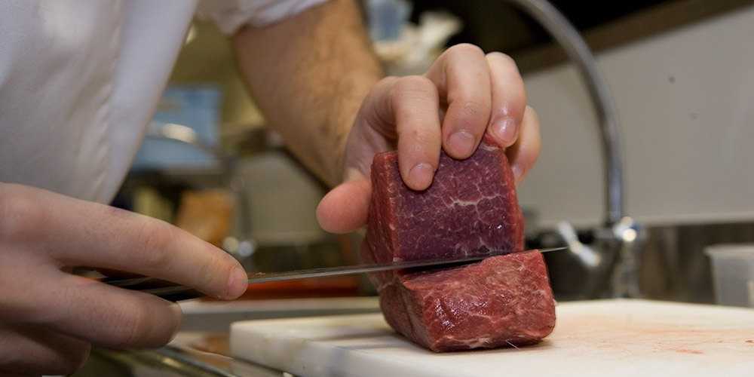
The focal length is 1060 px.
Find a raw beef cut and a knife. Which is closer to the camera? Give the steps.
Raw beef cut: pixel (455, 231), depth ≈ 45.2 cm
Knife: pixel (302, 274), depth ≈ 40.1 cm
Comparison: 40.1 < 45.2
Closer: knife
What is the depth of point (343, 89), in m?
0.575
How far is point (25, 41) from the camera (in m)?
0.468
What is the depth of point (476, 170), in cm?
45.6
